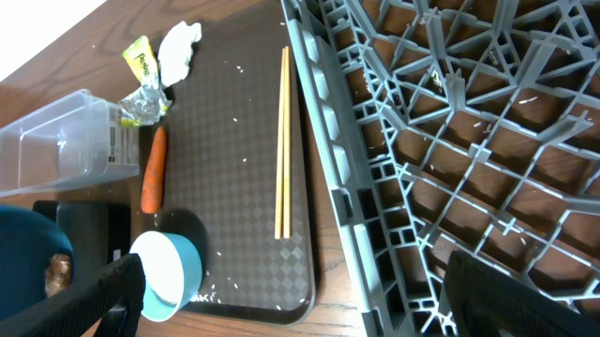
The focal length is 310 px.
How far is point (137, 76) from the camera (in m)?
0.509
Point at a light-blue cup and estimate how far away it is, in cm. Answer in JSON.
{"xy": [165, 289], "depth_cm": 44.2}
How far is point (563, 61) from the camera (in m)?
0.250
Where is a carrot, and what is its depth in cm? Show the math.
Pixel: (155, 168)
Edges: (150, 212), (158, 127)
Size in the image = √((158 - 150)² + (212 - 127)²) = 85 px
True size ≈ 13.3 cm
Depth = focal length × true size / size in the image = 310 × 13.3 / 85 = 48.5 cm
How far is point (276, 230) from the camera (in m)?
0.375
